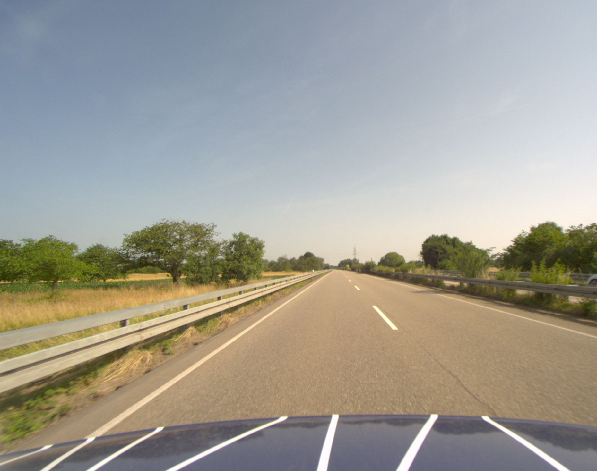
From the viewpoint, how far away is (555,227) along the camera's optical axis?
36636 millimetres

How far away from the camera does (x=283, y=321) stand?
30.0 ft

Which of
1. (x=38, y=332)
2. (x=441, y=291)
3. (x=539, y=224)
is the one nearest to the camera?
(x=38, y=332)

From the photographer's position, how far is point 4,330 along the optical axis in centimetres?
1136

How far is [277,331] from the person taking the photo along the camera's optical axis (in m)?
7.74

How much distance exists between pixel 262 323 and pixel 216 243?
119ft

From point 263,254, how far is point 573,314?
33.7 metres

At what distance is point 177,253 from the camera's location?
39205 millimetres

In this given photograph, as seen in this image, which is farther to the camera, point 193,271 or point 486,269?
point 193,271

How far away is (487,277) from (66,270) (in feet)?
104

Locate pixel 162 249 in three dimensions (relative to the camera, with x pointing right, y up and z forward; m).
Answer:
(-15.02, -1.80, 35.38)

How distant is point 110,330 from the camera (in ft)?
16.1

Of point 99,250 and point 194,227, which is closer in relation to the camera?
point 194,227

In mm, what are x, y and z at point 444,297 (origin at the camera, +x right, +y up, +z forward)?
(7161, -2979, 13262)

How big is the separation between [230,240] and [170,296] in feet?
51.9

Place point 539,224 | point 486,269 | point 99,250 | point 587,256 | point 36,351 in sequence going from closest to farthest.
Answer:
point 36,351, point 486,269, point 587,256, point 539,224, point 99,250

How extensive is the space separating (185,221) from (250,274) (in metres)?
10.7

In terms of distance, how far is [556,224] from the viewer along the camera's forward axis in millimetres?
41346

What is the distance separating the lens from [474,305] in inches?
401

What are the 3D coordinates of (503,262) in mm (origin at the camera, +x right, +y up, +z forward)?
(32433, -4063, 42073)

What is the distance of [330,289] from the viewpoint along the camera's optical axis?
2067 centimetres

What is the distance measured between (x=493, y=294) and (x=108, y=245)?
2862 inches

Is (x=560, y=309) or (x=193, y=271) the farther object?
(x=193, y=271)
